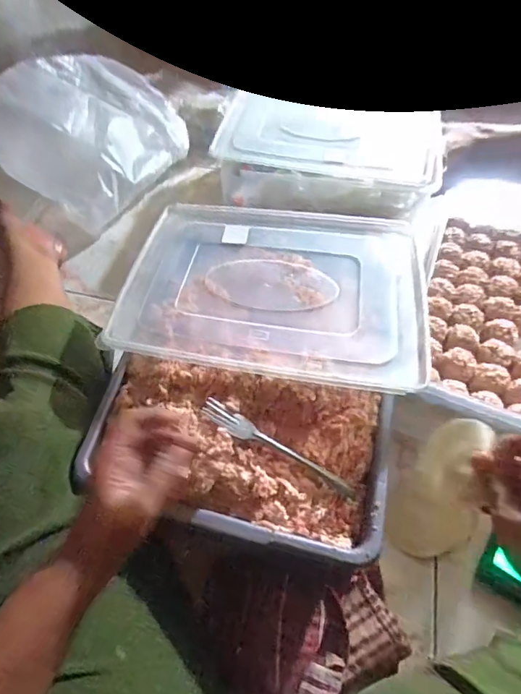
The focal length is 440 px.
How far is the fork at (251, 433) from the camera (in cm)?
44.8
